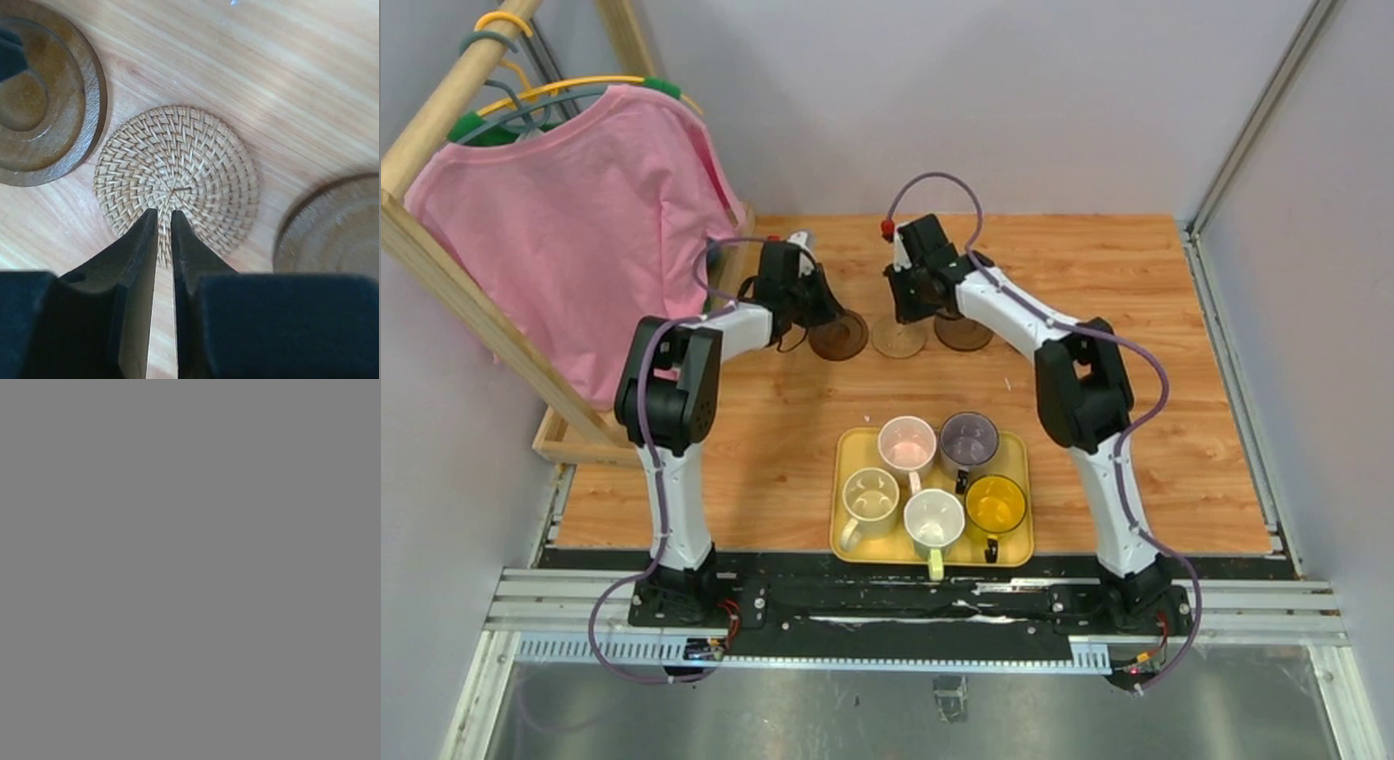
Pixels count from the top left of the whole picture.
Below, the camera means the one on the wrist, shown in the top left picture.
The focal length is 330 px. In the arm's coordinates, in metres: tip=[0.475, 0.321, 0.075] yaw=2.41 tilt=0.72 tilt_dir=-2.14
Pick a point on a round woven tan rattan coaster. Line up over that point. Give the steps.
Round woven tan rattan coaster: at (176, 178)
Going straight down, the gripper lands at: (178, 196)
Offset right in the picture ≈ -0.001 m
Offset up in the picture ≈ 0.010 m
Picture right, in the arm's axes = (cos(yaw), sin(yaw)) = (cos(2.41), sin(2.41)) = (-0.744, 0.668)
Picture up, in the arm's axes = (-sin(yaw), cos(yaw)) = (-0.668, -0.744)
Move = offset right × picture right + offset up × picture up = -0.001 × (-0.744, 0.668) + 0.010 × (-0.668, -0.744) = (-0.006, -0.008) m
Target = tip + move = (0.475, 0.321) + (-0.006, -0.008) = (0.469, 0.313) m
Length of the move = √((-0.006)² + (-0.008)²) = 0.010 m
Lined up to begin with (within 0.02 m)? 0.010 < 0.02, so yes
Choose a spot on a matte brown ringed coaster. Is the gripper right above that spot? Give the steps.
Matte brown ringed coaster: at (369, 245)
Going straight down, the gripper lands at: (178, 196)
Offset right in the picture ≈ 0.108 m
Offset up in the picture ≈ -0.024 m
Picture right, in the arm's axes = (cos(yaw), sin(yaw)) = (cos(2.41), sin(2.41)) = (-0.744, 0.668)
Picture up, in the arm's axes = (-sin(yaw), cos(yaw)) = (-0.668, -0.744)
Move = offset right × picture right + offset up × picture up = 0.108 × (-0.744, 0.668) + (-0.024) × (-0.668, -0.744) = (-0.064, 0.090) m
Target = tip + move = (0.475, 0.321) + (-0.064, 0.090) = (0.411, 0.411) m
Length of the move = √((-0.064)² + 0.090²) = 0.110 m
Lined up (within 0.02 m)? 0.110 ≥ 0.02, so no
